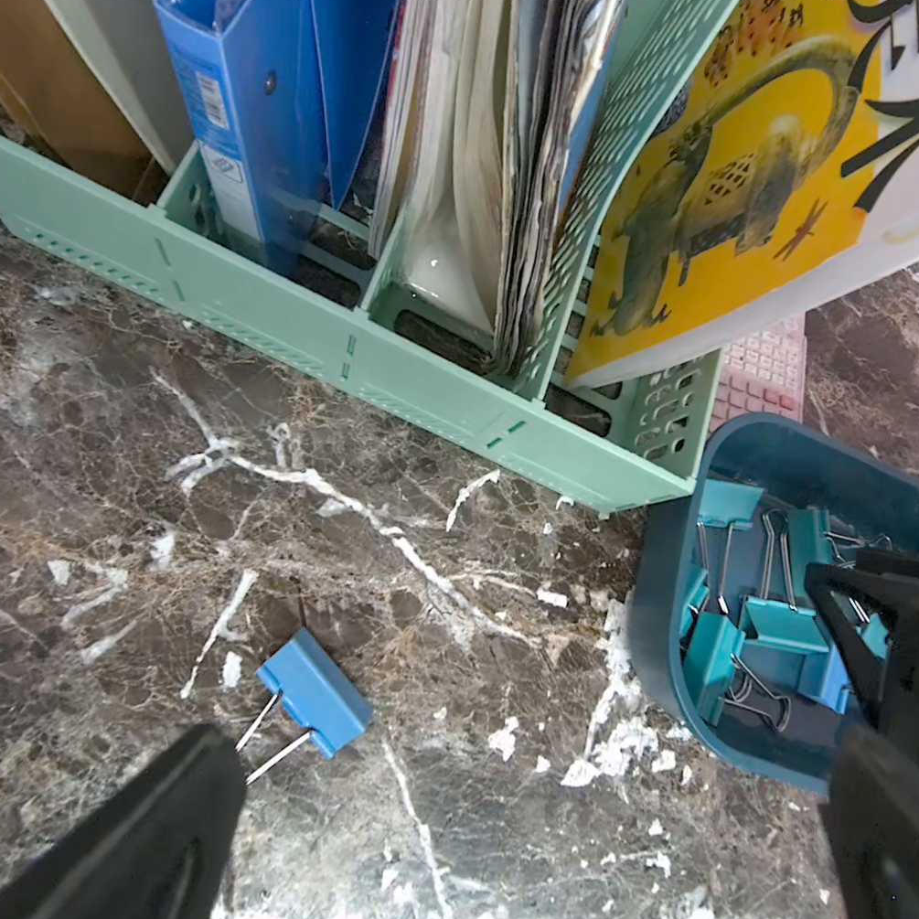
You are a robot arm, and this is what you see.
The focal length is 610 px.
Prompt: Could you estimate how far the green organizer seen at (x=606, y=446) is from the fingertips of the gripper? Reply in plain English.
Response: Straight-line range from the fingertips to the green organizer seen at (x=606, y=446): 0.182 m.

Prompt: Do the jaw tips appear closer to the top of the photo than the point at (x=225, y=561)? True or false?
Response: False.

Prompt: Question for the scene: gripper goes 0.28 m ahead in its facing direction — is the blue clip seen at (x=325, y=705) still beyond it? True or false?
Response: false

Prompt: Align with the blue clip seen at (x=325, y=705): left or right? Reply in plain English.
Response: With respect to the fingers, the blue clip seen at (x=325, y=705) is located on the left.

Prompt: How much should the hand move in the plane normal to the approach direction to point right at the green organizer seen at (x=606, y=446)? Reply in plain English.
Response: The sideways and vertical offset from the gripper's axis to the green organizer seen at (x=606, y=446) is 0.034 m right and 0.048 m down.

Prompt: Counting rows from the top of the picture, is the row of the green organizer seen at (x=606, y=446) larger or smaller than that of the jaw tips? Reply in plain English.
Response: The row number is smaller for the green organizer seen at (x=606, y=446).

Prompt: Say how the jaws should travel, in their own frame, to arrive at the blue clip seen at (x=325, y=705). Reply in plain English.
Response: Measured from the fingertips in the tool frame, the blue clip seen at (x=325, y=705) lies 0.090 m left, 0.145 m down and 0.126 m forward.

